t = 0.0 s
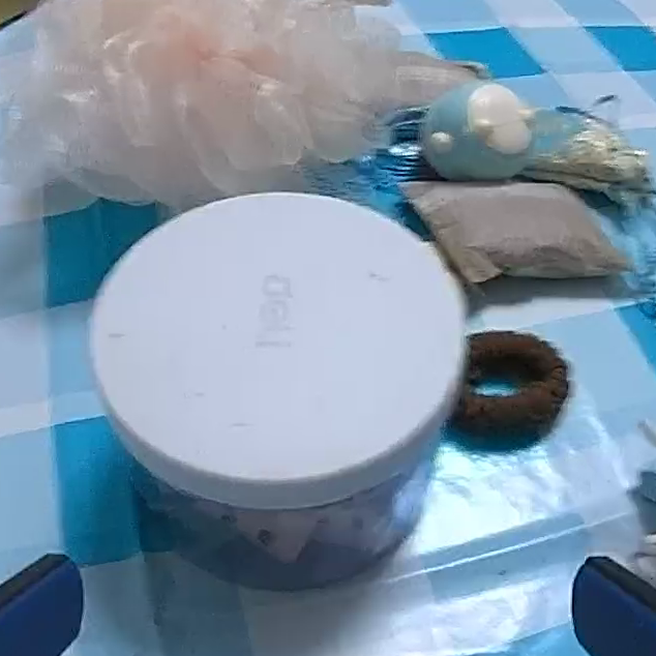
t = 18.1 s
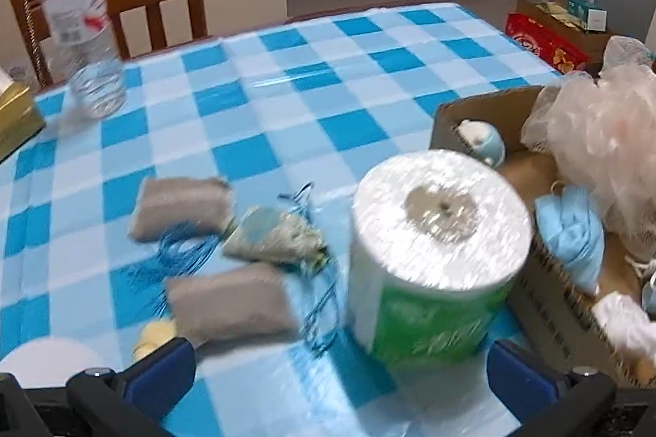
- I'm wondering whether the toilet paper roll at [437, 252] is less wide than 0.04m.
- nope
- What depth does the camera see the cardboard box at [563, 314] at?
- Measured from the camera, the cardboard box at [563, 314] is 0.249m away.
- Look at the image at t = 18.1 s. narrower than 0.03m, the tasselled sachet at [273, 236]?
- nope
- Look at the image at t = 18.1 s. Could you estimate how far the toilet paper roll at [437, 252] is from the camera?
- From the look of it, the toilet paper roll at [437, 252] is 0.225m from the camera.
